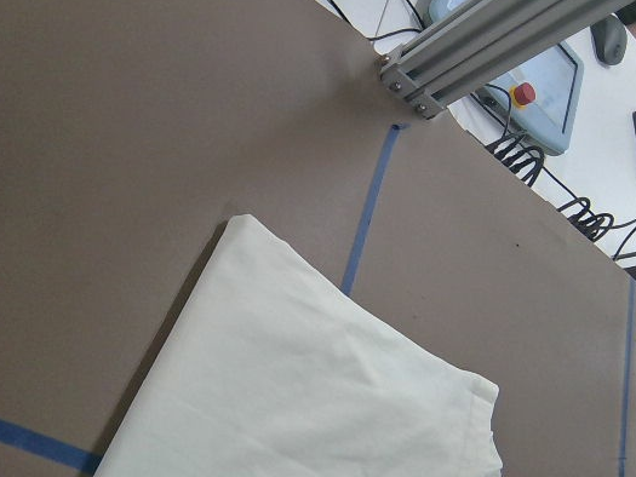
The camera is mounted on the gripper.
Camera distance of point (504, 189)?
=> approximately 59.3 centimeters
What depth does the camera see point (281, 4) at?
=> approximately 46.7 centimeters
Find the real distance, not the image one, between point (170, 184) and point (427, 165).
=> approximately 25.7 centimeters
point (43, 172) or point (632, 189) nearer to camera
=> point (43, 172)
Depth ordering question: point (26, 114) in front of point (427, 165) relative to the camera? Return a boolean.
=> true
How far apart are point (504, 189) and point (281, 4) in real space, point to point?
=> approximately 29.2 centimeters
